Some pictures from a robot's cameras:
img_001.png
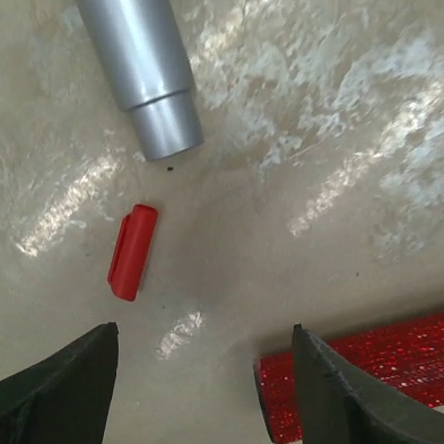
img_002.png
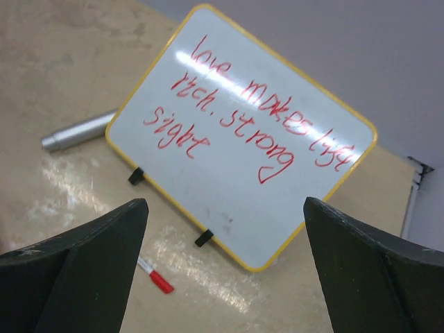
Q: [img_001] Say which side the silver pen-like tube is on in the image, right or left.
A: left
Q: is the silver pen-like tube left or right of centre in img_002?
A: left
